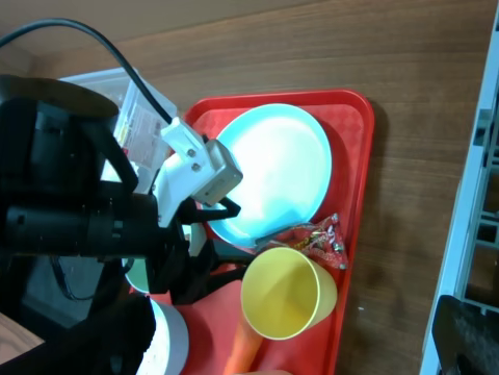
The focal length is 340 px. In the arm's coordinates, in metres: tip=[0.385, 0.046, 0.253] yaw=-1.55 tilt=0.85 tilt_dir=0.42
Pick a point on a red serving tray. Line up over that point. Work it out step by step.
Red serving tray: pixel (304, 354)
Spot straight below the gripper: (402, 305)
Offset right in the image ≈ -0.102 m
Offset up in the image ≈ -0.048 m
Image right, in the arm's axes = (cos(yaw), sin(yaw)) = (cos(-1.55), sin(-1.55)) = (0.021, -1.000)
Image up, in the arm's axes = (-sin(yaw), cos(yaw)) = (1.000, 0.021)
Move = offset right × image right + offset up × image up = -0.102 × (0.021, -1.000) + (-0.048) × (1.000, 0.021) = (-0.050, 0.101) m
Goal = tip + move = (0.385, 0.046) + (-0.050, 0.101) = (0.335, 0.147) m
Distance to move = √((-0.050)² + 0.101²) = 0.113 m
Lined up to begin with (within 0.02 m)? 0.113 ≥ 0.02, so no
